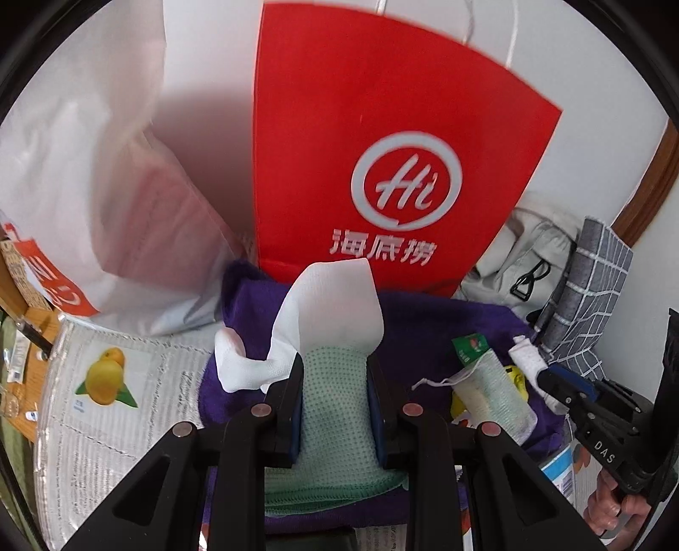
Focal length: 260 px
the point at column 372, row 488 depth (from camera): 3 inches
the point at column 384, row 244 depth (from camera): 9 inches
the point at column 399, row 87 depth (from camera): 5 inches
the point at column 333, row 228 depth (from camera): 8 inches
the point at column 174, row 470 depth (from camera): 2 inches
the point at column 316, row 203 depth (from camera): 7 inches
